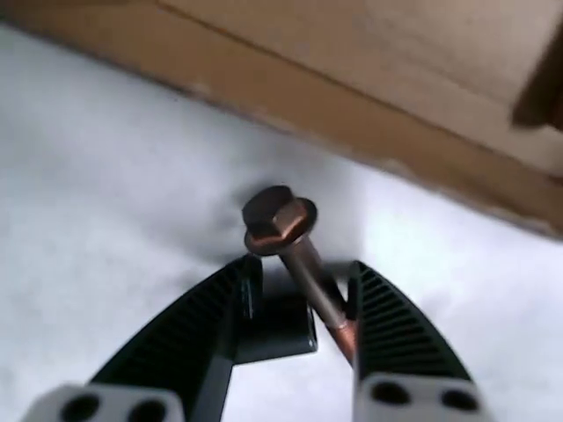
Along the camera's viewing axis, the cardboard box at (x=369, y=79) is 11.6 cm out.
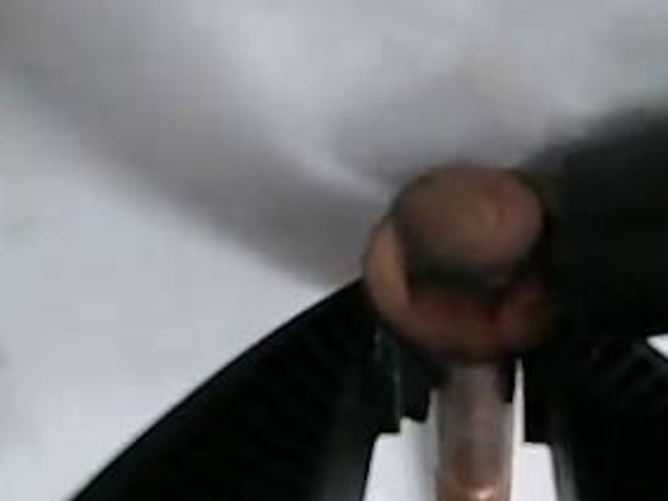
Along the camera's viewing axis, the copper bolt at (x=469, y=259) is 11.7 cm out.
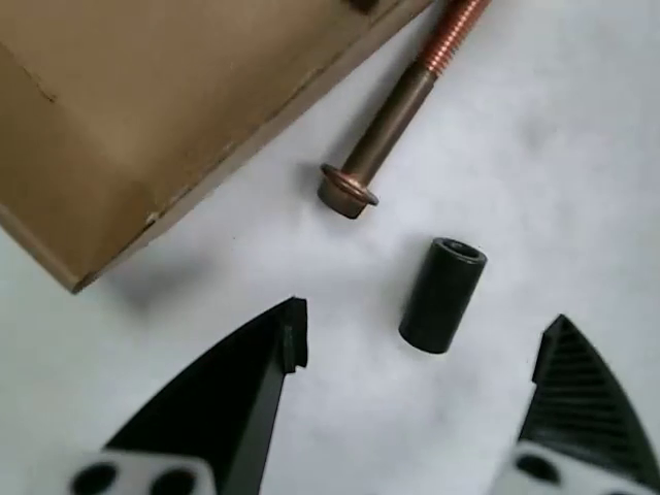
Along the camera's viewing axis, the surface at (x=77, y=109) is 15.4 cm out.
